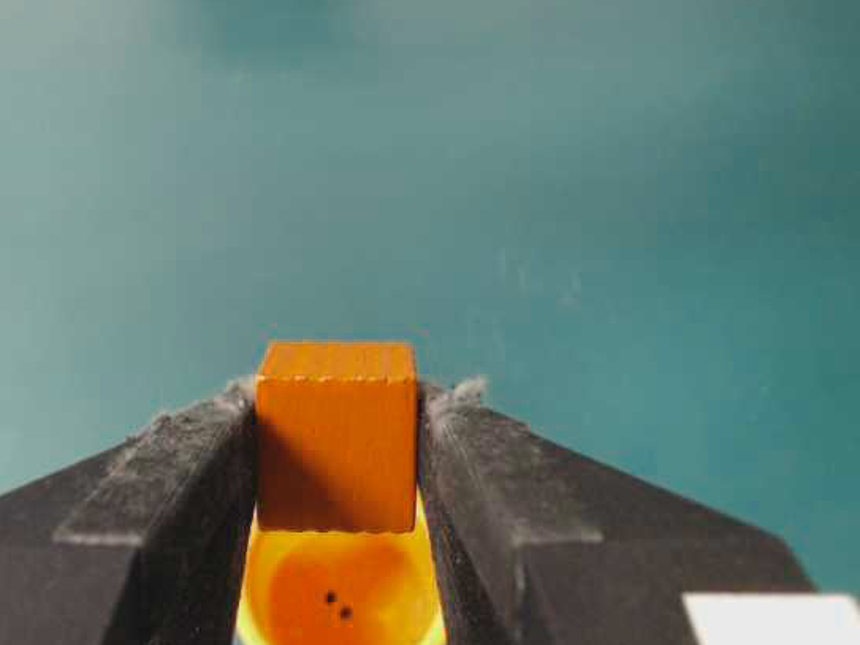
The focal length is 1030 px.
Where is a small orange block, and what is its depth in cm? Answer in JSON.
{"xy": [333, 403], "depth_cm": 13.8}
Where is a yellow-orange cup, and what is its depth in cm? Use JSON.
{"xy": [341, 609], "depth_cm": 32.4}
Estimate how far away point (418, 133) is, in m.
0.393
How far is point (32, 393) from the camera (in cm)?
35.0
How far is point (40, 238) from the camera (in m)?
0.372
